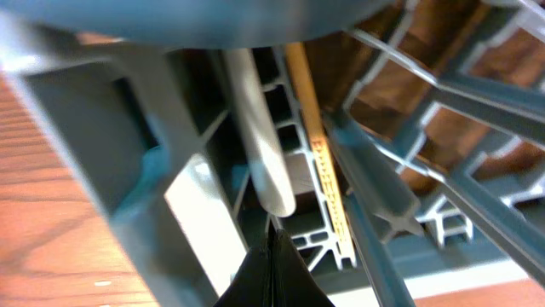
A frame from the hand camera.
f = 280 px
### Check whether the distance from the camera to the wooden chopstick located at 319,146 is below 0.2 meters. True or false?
true

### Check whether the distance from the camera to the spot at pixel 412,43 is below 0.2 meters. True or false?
true

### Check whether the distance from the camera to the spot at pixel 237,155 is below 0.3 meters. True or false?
true

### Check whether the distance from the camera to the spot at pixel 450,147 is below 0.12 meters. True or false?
false

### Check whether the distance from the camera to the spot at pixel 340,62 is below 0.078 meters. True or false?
false

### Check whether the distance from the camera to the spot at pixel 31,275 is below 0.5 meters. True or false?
true

